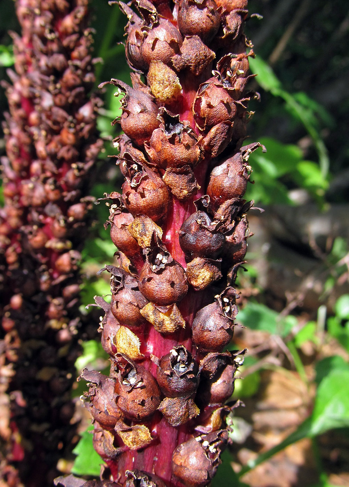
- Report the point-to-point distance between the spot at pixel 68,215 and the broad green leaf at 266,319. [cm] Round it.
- About 11 centimeters
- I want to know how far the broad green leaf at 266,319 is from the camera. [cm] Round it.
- About 24 centimeters
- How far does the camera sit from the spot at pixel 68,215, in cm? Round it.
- About 16 centimeters
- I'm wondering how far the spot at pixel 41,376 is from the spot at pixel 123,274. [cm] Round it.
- About 6 centimeters
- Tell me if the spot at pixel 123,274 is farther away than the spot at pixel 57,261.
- No
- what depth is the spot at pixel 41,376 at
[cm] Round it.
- About 16 centimeters
